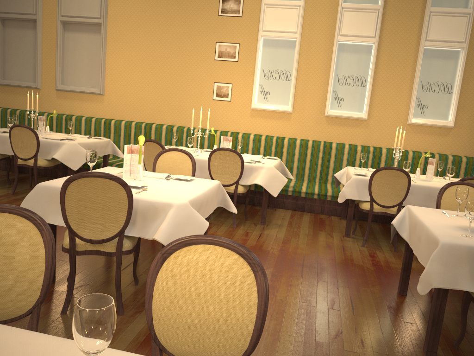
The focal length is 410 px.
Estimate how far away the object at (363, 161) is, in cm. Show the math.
Opposite edges: (363, 152), (362, 169)
Physical size ≈ 23.7 cm
Apparent size = √((363 − 362)² + (169 − 152)²) = 17 px
Distance from the camera = focal length × physical size / apparent size = 410 × 23.7 / 17 = 571.6 cm
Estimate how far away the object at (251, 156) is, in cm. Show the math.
Opposite edges: (242, 155), (262, 156)
Physical size ≈ 29.2 cm
Apparent size = √((262 − 242)² + (156 − 155)²) = 20 px
Distance from the camera = focal length × physical size / apparent size = 410 × 29.2 / 20 = 598.6 cm
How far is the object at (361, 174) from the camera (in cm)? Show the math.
Opposite edges: (354, 173), (367, 174)
Physical size ≈ 16.9 cm
Apparent size = √((367 − 354)² + (174 − 173)²) = 13 px
Distance from the camera = focal length × physical size / apparent size = 410 × 16.9 / 13 = 533.0 cm
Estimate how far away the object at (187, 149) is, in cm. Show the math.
Opposite edges: (175, 147), (195, 150)
Physical size ≈ 29.7 cm
Apparent size = √((195 − 175)² + (150 − 147)²) = 20 px
Distance from the camera = focal length × physical size / apparent size = 410 × 29.7 / 20 = 608.9 cm
